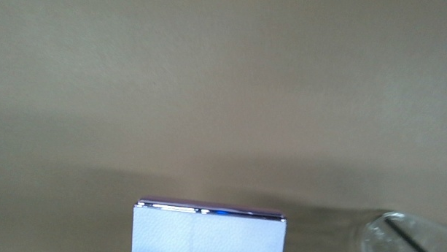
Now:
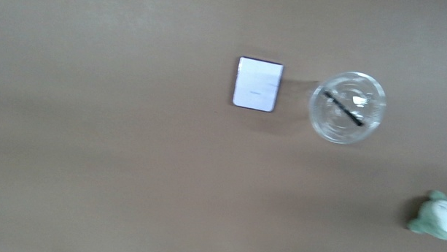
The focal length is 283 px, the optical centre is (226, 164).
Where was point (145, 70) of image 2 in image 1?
[55, 194]
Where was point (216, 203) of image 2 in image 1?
out of view
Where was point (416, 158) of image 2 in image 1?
out of view
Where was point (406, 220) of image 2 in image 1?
out of view
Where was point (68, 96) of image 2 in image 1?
out of view
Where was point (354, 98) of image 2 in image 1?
out of view
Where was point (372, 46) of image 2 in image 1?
out of view
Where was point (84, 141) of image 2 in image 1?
out of view
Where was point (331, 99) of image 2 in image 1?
out of view
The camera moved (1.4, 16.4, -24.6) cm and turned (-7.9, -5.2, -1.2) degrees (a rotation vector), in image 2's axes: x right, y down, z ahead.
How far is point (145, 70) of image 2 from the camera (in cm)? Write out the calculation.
Same point in image 1: (55, 194)
Lens distortion: small
Corrected for the turn = (55, 194) rotated by (7.9, 5.2, 1.2) degrees = (89, 151)
Parallax in y = 151 - 70 = 81 px
Pixels from centre = 151 - 164 = -13 px
Depth = (focal length * move down - pixels from centre * move ahead) / parallax = (283 * 16.4 - (-13) * (-24.6)) / 81 = (4641.2 - 319.8) / 81 = 4321.4 / 81 = 53.4 cm
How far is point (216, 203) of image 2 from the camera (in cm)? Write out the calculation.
Same point in image 1: out of view, so can't triangulate
Depth ≈ 60.5 cm
